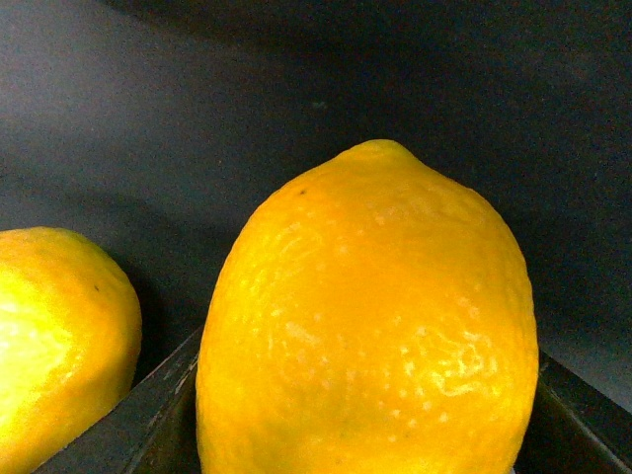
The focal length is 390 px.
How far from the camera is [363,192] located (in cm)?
6.7

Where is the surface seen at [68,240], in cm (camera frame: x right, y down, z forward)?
(-6.0, 0.0, 9.5)

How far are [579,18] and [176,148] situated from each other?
0.139 metres

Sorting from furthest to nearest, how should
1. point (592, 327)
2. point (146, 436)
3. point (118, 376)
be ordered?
1. point (592, 327)
2. point (118, 376)
3. point (146, 436)

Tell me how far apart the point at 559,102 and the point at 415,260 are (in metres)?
0.101

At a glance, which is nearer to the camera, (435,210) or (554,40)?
(435,210)

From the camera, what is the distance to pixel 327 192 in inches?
2.69

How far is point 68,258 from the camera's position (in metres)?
0.090

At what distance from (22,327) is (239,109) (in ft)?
0.284

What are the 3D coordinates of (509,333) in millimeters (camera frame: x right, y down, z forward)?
(31, 15, 63)

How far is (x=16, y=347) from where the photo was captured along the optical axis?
77mm

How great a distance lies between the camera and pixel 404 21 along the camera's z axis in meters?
0.130

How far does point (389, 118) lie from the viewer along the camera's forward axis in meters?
0.127

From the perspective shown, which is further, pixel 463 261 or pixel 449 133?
pixel 449 133

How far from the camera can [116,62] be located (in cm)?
13.3

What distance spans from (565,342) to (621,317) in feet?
0.062

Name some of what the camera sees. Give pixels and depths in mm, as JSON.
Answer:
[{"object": "lemon", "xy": [367, 295], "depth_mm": 60}]

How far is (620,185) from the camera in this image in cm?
12.2
